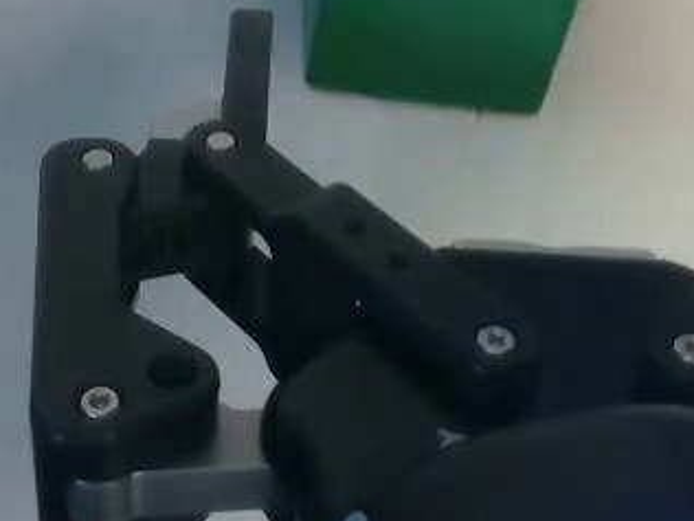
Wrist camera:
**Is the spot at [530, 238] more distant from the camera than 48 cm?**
No

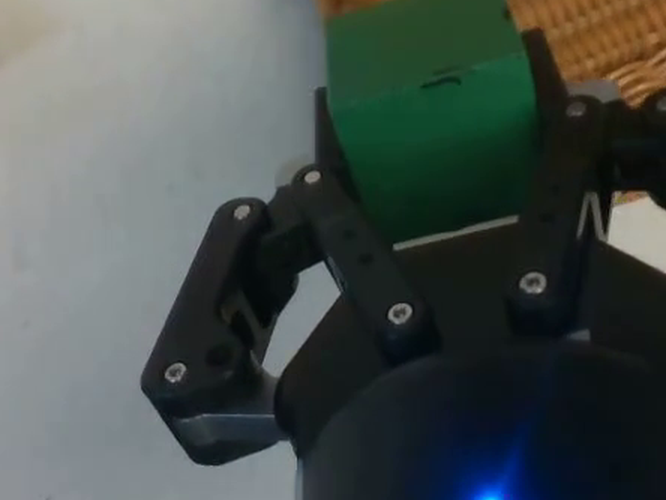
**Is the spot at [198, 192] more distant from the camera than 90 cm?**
No

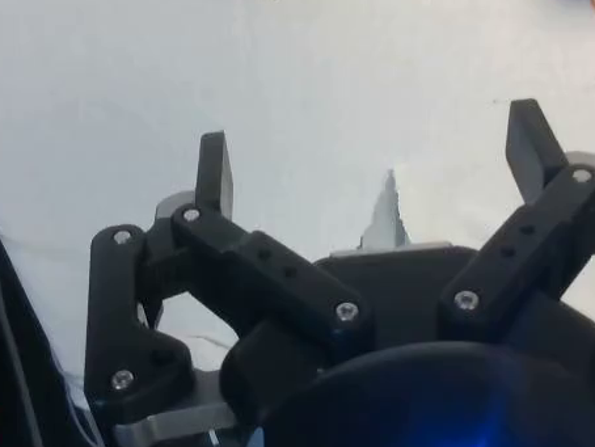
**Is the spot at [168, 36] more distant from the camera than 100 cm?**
No

